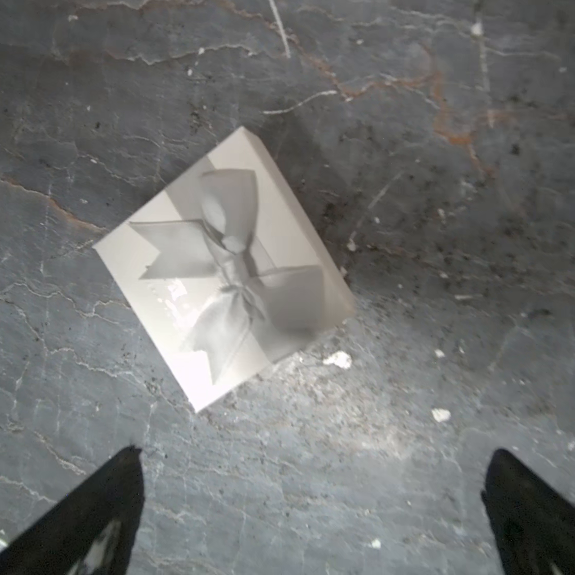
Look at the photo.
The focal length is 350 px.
The along-axis distance from the fingertips to the white ribboned box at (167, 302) works out to 4.6 cm.
The lateral move that lines the hand up with the white ribboned box is 5.7 cm to the left.
As shown by the wrist cam, the gripper reaches the white ribboned box in aim by moving up.
